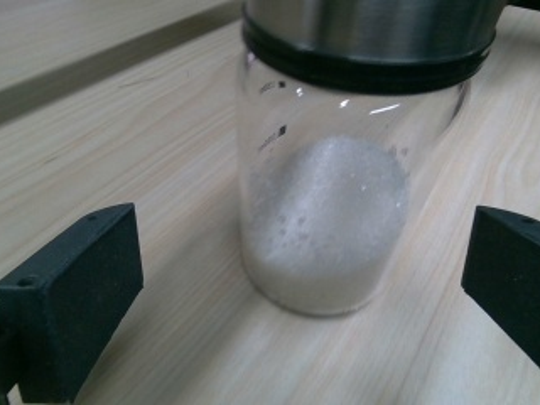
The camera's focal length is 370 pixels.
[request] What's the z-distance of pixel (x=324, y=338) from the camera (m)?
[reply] Looks like 0.137 m.
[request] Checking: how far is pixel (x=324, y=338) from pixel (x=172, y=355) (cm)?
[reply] Around 5.6 cm.
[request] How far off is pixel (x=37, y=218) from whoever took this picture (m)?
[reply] Estimated at 0.175 m.
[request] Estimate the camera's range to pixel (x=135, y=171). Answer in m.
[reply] Estimated at 0.203 m.
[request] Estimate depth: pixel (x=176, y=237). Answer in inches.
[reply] The depth is 6.7 in.
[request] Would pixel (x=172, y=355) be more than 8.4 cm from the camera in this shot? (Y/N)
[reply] Y
